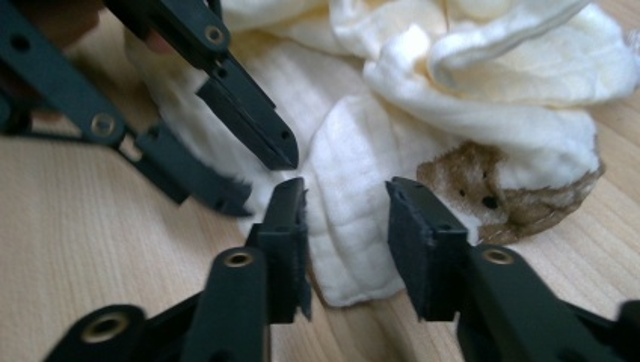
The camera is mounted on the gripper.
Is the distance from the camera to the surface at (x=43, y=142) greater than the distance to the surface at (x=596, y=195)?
yes

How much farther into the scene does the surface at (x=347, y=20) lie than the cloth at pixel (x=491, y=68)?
about 1.0 inches

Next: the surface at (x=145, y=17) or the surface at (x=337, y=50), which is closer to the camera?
the surface at (x=145, y=17)

